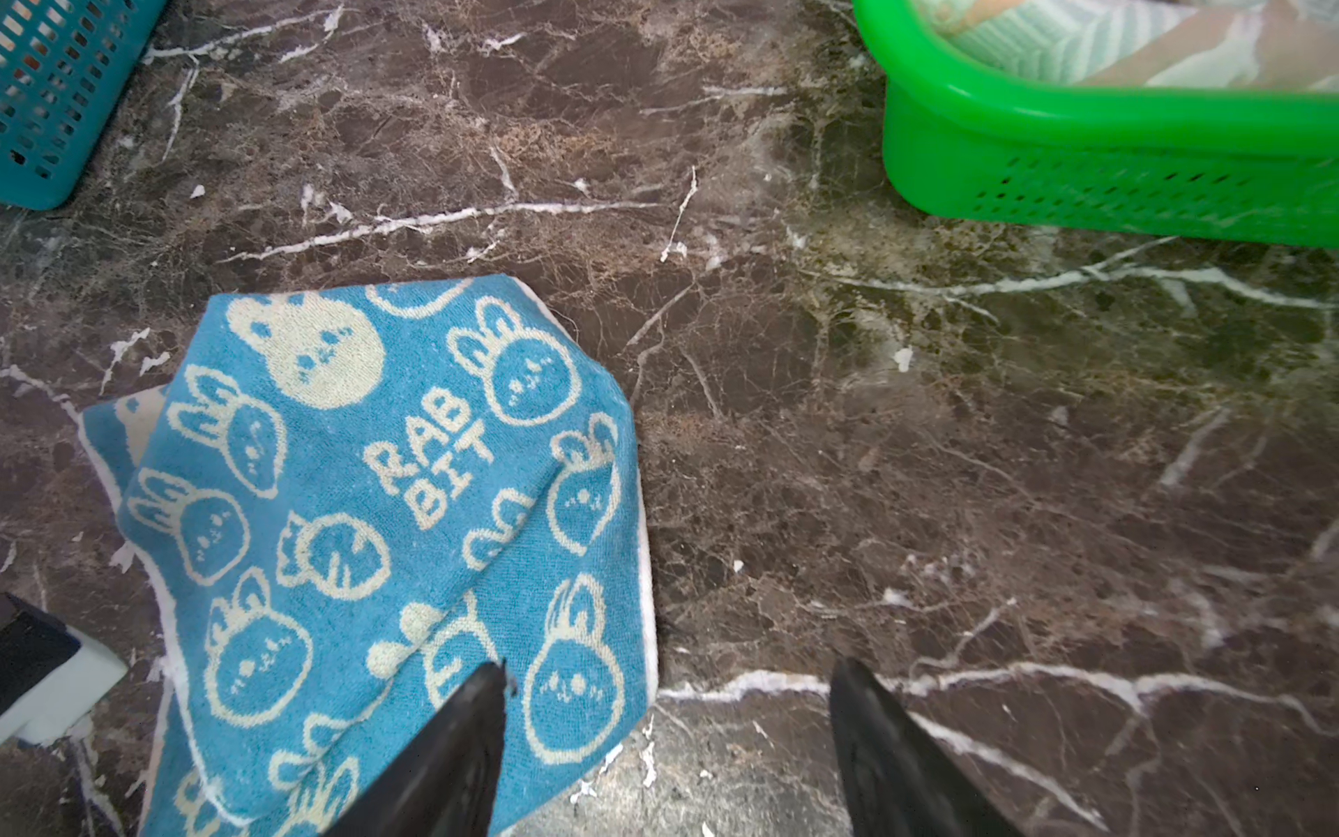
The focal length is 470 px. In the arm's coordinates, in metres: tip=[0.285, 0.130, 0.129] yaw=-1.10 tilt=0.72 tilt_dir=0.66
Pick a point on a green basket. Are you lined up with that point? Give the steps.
Green basket: pixel (1020, 176)
Where the gripper would land if it went straight down: (703, 606)
Error right in the image: about 0.127 m
Error up in the image: about 0.153 m
Image right, in the arm's axes = (cos(yaw), sin(yaw)) = (cos(-1.10), sin(-1.10)) = (0.454, -0.891)
Image up, in the arm's axes = (-sin(yaw), cos(yaw)) = (0.891, 0.454)
Move = error right * image right + error up * image up = 0.127 * (0.454, -0.891) + 0.153 * (0.891, 0.454) = (0.194, -0.044) m
Target = tip + move = (0.285, 0.130) + (0.194, -0.044) = (0.479, 0.086) m
Length of the move = sqrt(0.194^2 + (-0.044)^2) = 0.199 m
Lined up (within 0.02 m)? 0.199 >= 0.02, so no
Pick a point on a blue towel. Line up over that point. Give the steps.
Blue towel: pixel (374, 486)
Where the gripper would land if it went straight down: (703, 606)
Error right in the image: about -0.155 m
Error up in the image: about 0.051 m
Image right, in the arm's axes = (cos(yaw), sin(yaw)) = (cos(-1.10), sin(-1.10)) = (0.454, -0.891)
Image up, in the arm's axes = (-sin(yaw), cos(yaw)) = (0.891, 0.454)
Move = error right * image right + error up * image up = -0.155 * (0.454, -0.891) + 0.051 * (0.891, 0.454) = (-0.025, 0.161) m
Target = tip + move = (0.285, 0.130) + (-0.025, 0.161) = (0.260, 0.291) m
Length of the move = sqrt((-0.025)^2 + 0.161^2) = 0.163 m
Already lined up (within 0.02 m)? 0.163 >= 0.02, so no
